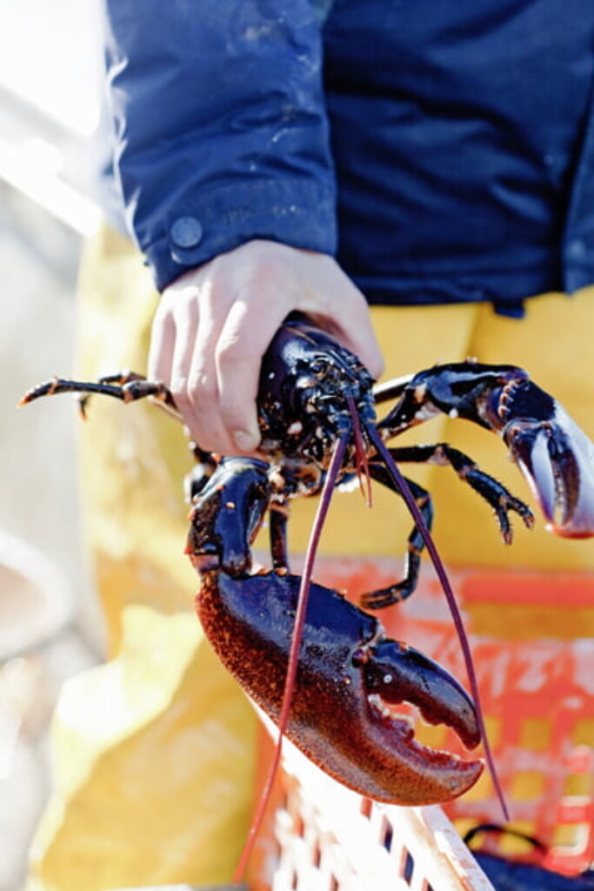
For this image, determine the depth of the jacket cuff located at (242, 224). (in cm) around 93.8 cm
